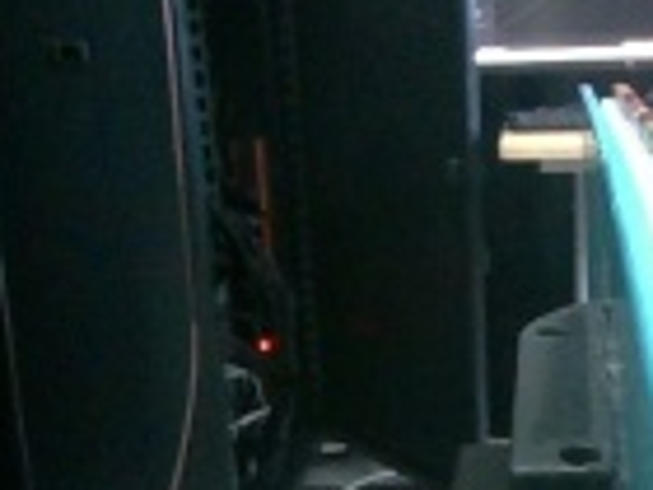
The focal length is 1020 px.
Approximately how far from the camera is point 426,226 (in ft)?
5.51

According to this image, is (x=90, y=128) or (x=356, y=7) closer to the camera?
(x=90, y=128)

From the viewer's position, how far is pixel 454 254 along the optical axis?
63.88 inches

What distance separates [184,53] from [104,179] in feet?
0.64

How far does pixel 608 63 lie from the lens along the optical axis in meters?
1.68

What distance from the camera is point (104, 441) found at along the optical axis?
1.50 meters

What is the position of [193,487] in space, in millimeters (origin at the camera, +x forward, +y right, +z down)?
(1506, -185, 349)

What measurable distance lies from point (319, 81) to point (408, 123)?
27.3cm

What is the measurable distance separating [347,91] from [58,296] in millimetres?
623

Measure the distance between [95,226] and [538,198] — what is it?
30.16 inches

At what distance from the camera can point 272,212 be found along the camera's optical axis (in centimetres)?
201.8

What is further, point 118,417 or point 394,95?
point 394,95

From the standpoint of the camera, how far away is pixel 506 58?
1.66 m

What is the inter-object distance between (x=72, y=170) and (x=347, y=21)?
1.906 ft

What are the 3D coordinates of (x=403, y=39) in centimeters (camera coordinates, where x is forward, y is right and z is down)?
(166.3, 12.8, -32.2)

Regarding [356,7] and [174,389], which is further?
[356,7]

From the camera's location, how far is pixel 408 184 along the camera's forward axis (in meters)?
1.71

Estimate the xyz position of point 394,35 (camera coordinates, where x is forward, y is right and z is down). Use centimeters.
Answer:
(168.5, 11.5, -33.3)

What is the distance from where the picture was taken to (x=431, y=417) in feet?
5.71

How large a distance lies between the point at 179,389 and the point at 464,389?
460 mm

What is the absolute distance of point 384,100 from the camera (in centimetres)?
173.6
